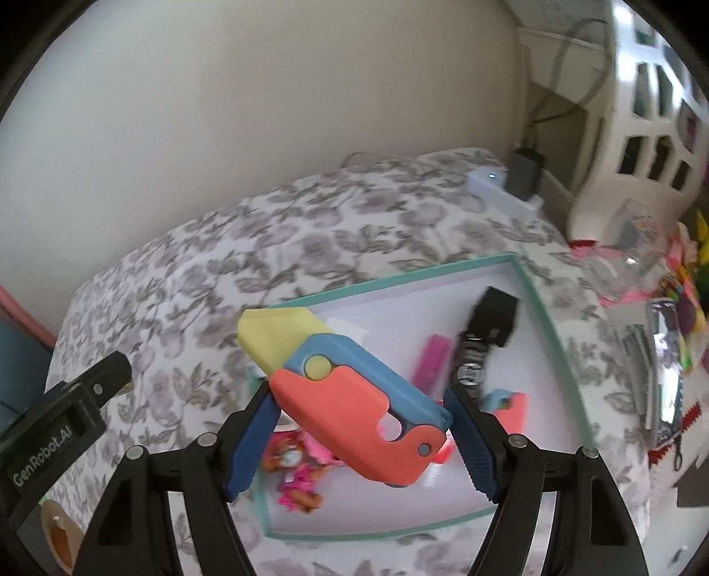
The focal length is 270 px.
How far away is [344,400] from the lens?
0.321 ft

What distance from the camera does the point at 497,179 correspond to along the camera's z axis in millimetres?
329

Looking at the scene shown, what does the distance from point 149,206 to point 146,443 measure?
51.2 centimetres

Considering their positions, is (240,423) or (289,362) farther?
(289,362)

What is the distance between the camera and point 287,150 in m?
0.44

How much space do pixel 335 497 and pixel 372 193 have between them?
0.40 m

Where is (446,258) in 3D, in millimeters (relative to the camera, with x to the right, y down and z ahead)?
(103, -64, 309)

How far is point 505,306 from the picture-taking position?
21.9 centimetres

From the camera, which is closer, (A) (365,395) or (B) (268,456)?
(A) (365,395)

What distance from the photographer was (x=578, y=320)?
0.23 meters

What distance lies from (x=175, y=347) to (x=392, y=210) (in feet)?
1.20

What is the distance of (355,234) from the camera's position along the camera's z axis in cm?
35.4

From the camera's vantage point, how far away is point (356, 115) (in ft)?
1.32

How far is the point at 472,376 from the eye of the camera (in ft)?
0.67

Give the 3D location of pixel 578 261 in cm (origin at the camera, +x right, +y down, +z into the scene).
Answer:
(29.5, -6.8, 27.5)

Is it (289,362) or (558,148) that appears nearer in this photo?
(289,362)

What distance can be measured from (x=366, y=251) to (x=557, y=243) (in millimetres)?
263
